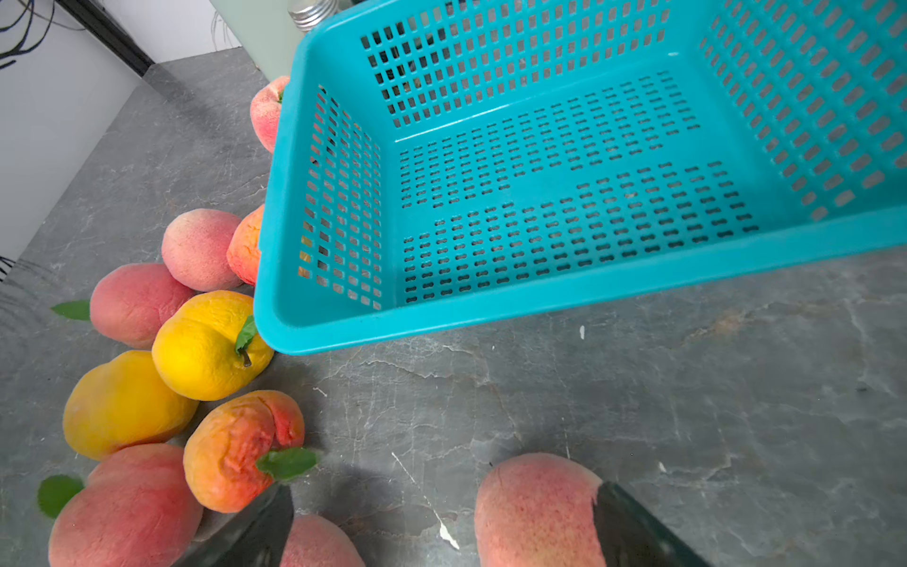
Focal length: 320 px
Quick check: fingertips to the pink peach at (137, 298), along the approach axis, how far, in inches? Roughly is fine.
roughly 7 in
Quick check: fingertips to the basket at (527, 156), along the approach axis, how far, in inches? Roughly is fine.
roughly 9 in
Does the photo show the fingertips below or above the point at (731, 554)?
above
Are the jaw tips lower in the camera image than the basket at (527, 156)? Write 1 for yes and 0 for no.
1
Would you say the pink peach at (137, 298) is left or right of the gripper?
left
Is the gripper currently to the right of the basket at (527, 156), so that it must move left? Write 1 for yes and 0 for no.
0
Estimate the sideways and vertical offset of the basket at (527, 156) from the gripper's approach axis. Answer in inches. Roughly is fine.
right 3 in and up 2 in
